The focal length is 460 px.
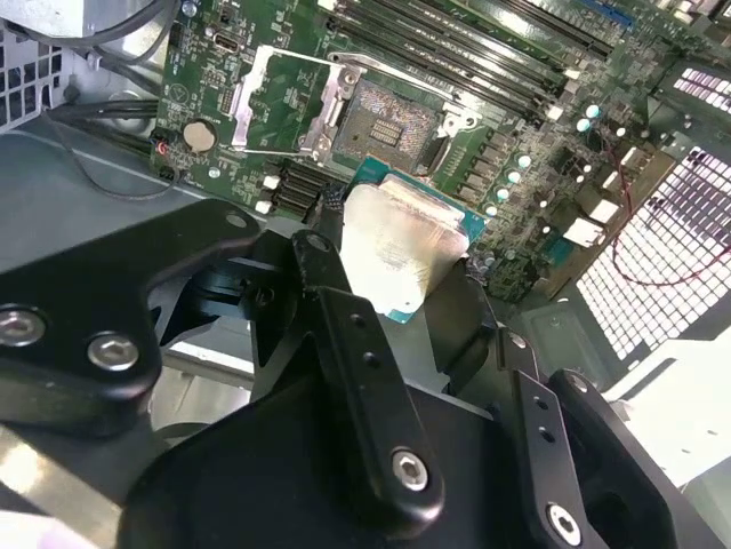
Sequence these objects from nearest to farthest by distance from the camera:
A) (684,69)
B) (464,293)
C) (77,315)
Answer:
(77,315) → (464,293) → (684,69)

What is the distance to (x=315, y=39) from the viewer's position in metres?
0.268

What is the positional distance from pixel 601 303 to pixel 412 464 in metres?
0.275

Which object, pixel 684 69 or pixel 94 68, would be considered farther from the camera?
pixel 94 68

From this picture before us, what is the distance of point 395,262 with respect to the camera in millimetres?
145

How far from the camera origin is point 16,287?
62mm

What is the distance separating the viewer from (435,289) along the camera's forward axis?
14.9cm

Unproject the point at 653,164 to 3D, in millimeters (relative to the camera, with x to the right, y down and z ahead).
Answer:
(184, -69, 285)

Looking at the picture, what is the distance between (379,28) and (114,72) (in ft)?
0.580

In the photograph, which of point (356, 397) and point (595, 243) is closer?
point (356, 397)

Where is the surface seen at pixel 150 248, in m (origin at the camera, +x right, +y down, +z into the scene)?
(-0.038, -0.004, 0.080)

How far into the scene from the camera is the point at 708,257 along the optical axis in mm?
233

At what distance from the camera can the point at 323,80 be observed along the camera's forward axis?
11.10 inches

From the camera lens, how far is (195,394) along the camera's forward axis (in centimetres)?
39.0

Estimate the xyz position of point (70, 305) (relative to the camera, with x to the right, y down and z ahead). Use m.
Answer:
(-0.041, 0.005, 0.063)

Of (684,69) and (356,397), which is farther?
(684,69)

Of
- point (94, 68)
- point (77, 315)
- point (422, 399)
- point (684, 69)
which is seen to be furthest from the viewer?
point (94, 68)

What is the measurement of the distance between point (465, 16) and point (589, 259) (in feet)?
0.589

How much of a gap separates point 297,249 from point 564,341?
0.792ft

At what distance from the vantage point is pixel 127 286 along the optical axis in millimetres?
71

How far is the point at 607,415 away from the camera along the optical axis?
102mm

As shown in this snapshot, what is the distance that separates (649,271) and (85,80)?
14.91 inches
